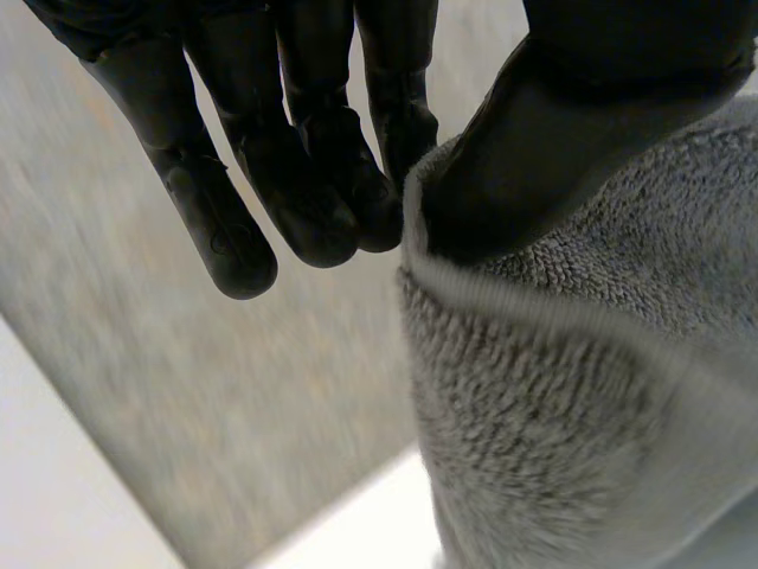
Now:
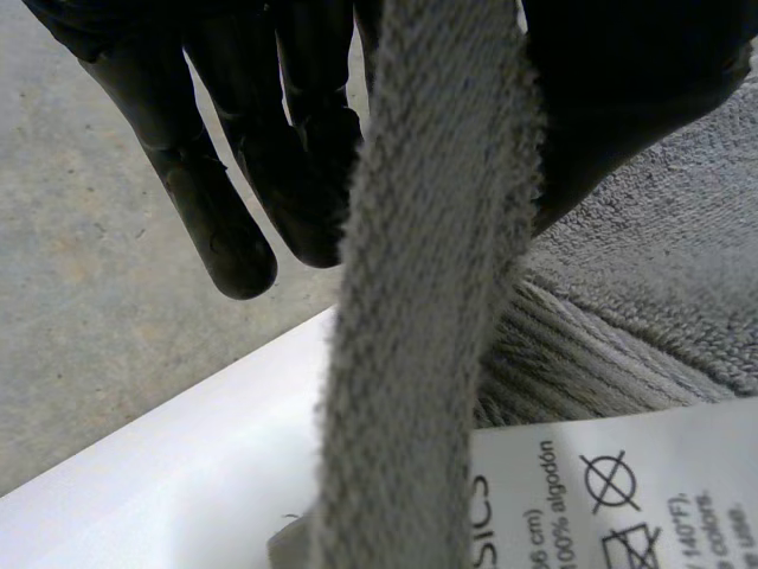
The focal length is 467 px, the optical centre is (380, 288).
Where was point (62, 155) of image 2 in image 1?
[298, 298]
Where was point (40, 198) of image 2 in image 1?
[289, 328]
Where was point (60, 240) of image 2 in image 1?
[302, 353]
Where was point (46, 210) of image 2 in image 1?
[293, 335]
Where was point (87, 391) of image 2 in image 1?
[326, 450]
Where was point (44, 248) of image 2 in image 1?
[294, 360]
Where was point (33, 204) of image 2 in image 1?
[286, 333]
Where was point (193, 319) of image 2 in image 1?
[388, 395]
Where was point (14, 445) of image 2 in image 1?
[290, 486]
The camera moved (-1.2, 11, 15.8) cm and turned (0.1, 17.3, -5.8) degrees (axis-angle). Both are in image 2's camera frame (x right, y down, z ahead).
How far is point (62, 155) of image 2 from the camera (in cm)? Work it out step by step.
Same point in image 1: (298, 298)
Lens distortion: small
Without the rotation = (298, 298) rotated by (-0.1, -17.3, 5.8) degrees = (139, 283)
Shift in y = 283 - 155 = 128 px
Pixels from centre = 283 - 288 = -5 px
Depth = (focal length * move down - pixels from centre * move ahead) / shift = (467 * 11 - (-5) * 15.8) / 128 = (5137 - (-79)) / 128 = 5216 / 128 = 40.8 cm
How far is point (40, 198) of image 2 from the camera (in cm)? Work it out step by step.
Same point in image 1: (289, 328)
Lens distortion: small
Without the rotation = (289, 328) rotated by (-0.1, -17.3, 5.8) degrees = (124, 315)
Shift in y = 315 - 198 = 117 px
Pixels from centre = 315 - 288 = 27 px
Depth = (focal length * move down - pixels from centre * move ahead) / shift = (467 * 11 - 27 * 15.8) / 117 = (5137 - 426.6) / 117 = 4710.4 / 117 = 40.3 cm
